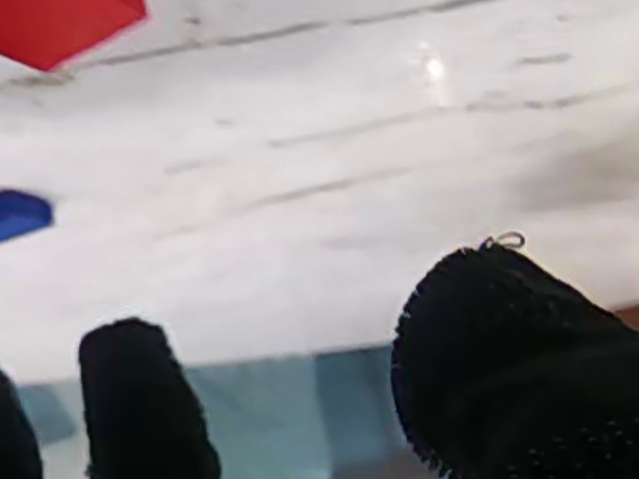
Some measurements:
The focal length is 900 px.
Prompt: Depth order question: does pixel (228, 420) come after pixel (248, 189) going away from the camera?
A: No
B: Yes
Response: B: Yes

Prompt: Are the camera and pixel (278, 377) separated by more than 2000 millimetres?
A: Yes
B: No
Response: B: No

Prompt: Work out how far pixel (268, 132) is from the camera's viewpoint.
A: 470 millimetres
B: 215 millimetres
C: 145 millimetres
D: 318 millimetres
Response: B: 215 millimetres

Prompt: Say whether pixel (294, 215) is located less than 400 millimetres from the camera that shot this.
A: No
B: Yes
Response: B: Yes

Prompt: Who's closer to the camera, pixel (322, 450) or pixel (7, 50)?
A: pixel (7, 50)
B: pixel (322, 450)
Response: A: pixel (7, 50)

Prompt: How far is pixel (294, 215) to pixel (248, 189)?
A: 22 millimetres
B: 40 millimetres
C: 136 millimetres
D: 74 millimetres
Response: B: 40 millimetres

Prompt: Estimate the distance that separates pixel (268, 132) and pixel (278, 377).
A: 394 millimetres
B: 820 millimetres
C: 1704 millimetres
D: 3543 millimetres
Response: B: 820 millimetres

